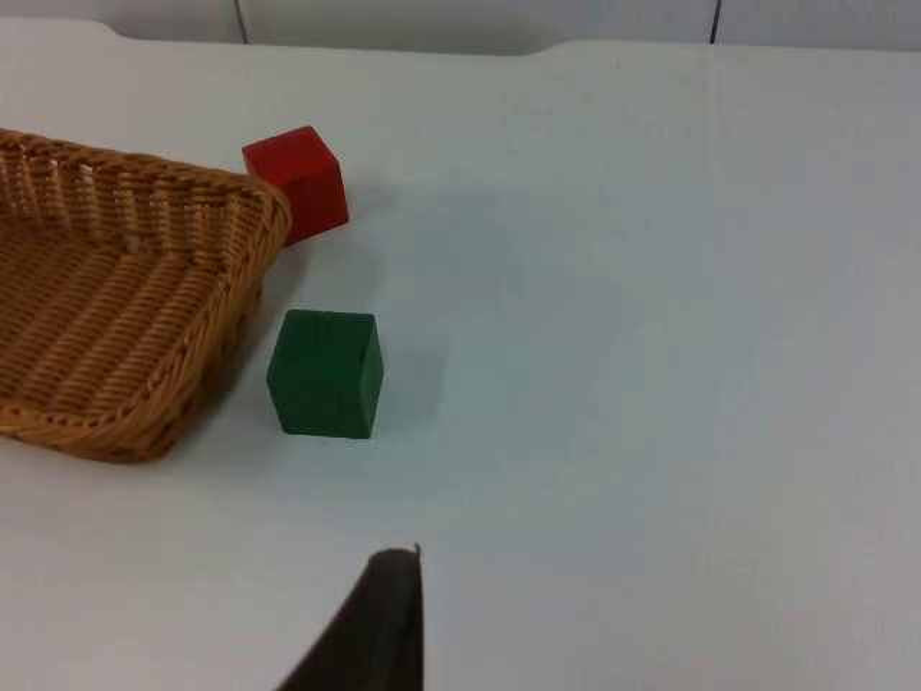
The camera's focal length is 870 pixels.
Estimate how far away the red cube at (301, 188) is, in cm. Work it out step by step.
True size ≈ 6.7 cm
Opposite edges: (280, 134), (319, 233)
Size in the image = √((319 - 280)² + (233 - 134)²) = 106 px
Depth = focal length · true size / size in the image = 870 · 6.7 / 106 = 55.0 cm
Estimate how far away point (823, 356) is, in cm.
49.9
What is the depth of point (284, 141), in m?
0.568
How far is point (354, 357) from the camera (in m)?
0.450
